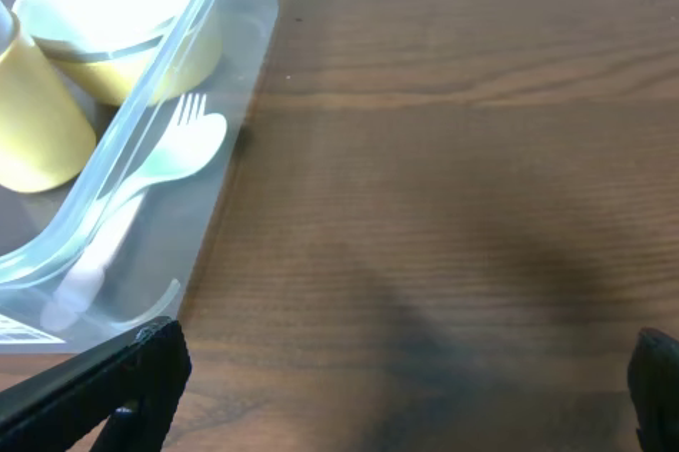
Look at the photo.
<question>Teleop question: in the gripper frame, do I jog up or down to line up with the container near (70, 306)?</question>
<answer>down</answer>
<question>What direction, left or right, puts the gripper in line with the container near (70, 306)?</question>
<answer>left</answer>
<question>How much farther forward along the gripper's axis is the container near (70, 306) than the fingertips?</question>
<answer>about 2.7 inches</answer>
